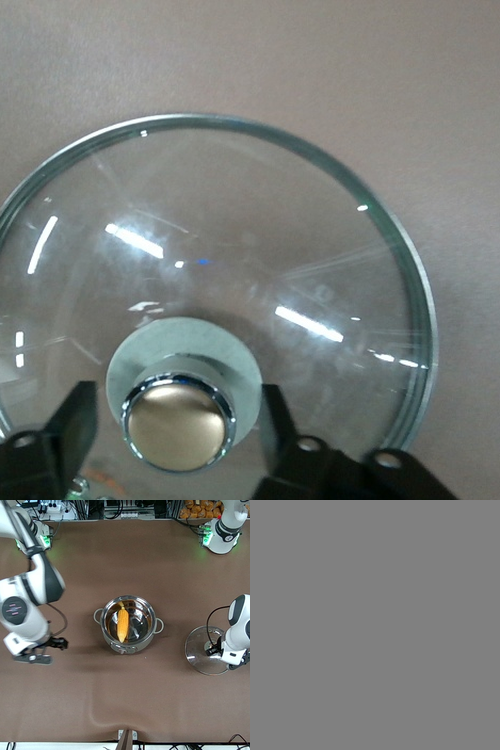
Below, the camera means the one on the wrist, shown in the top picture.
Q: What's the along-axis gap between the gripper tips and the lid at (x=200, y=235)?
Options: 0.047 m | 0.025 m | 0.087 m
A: 0.047 m
